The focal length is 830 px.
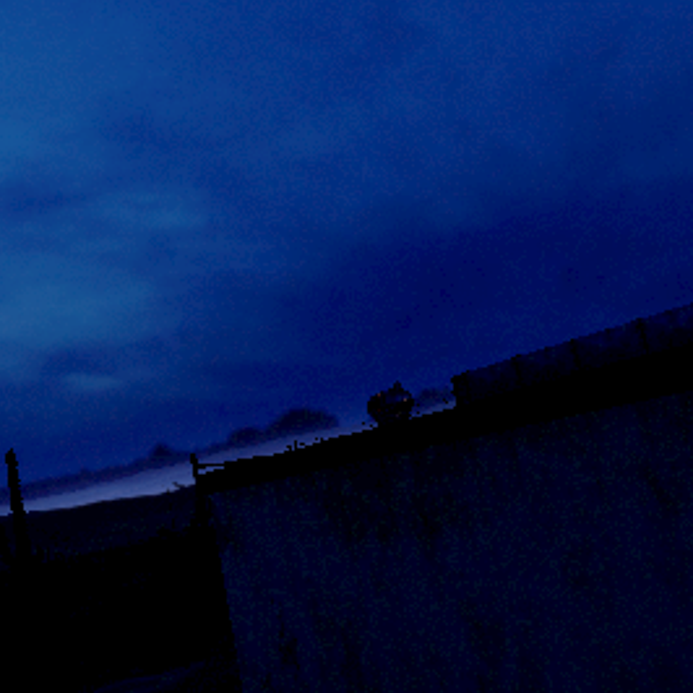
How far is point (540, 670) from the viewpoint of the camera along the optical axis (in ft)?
20.4

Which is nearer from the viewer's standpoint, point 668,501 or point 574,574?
point 668,501

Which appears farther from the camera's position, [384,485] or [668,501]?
[384,485]

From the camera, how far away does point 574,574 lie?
229 inches

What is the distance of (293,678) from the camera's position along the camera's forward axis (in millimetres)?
9416

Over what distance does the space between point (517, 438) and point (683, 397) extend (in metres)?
1.54

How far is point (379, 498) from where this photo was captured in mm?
7750

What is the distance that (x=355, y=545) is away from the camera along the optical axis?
8147mm

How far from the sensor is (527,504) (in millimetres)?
6149

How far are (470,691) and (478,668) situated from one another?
26cm

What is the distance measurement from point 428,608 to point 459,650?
46 centimetres

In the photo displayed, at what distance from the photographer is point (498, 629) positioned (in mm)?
6560

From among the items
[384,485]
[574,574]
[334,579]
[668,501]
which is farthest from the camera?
[334,579]

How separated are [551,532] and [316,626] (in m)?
3.71

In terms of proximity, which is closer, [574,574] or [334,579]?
[574,574]

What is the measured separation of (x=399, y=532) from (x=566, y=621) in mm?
1953

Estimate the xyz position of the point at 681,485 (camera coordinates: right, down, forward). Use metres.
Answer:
(2.10, 0.88, 4.99)

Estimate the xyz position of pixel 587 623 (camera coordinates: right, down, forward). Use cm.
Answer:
(172, 195, 578)

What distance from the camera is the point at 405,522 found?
745 cm

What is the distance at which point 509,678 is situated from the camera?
257 inches

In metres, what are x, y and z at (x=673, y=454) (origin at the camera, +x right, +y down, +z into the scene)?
(2.06, 0.68, 5.01)

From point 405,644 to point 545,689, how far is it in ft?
5.65

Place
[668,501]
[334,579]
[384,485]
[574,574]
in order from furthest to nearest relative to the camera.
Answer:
[334,579] > [384,485] > [574,574] > [668,501]
